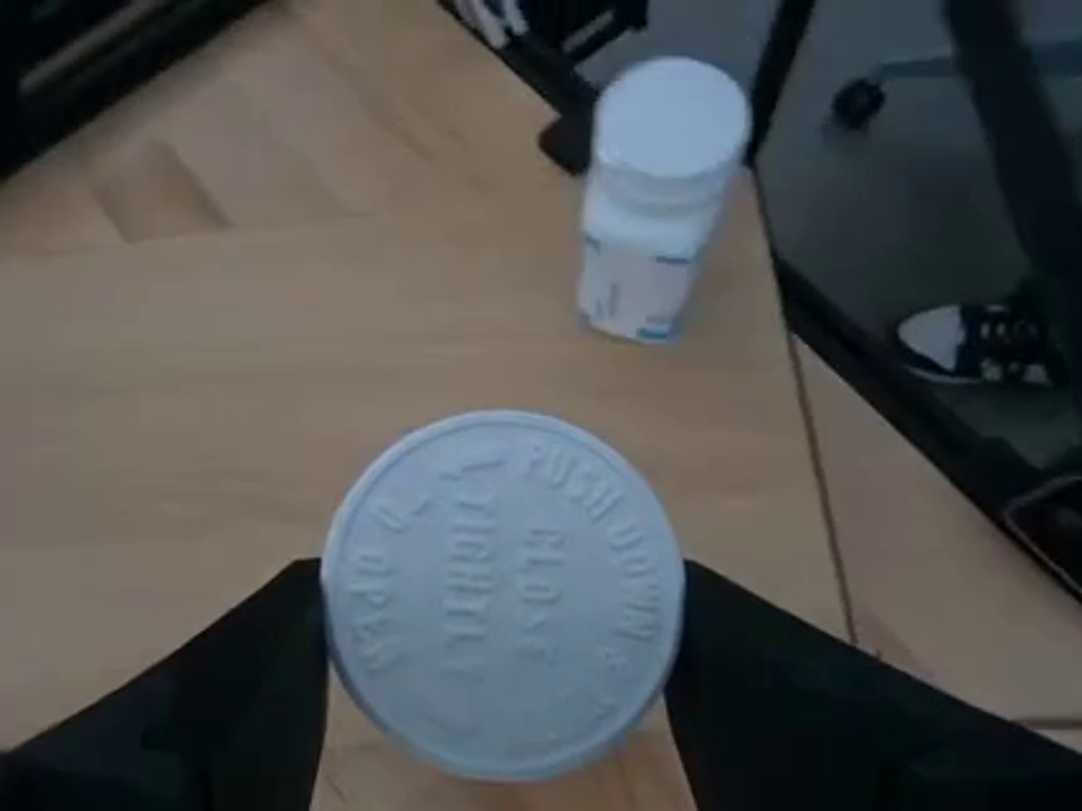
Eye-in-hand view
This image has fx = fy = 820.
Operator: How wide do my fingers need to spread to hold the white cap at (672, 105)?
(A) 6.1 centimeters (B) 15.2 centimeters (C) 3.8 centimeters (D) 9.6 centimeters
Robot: C
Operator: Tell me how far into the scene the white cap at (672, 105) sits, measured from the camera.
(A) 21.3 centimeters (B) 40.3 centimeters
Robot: A
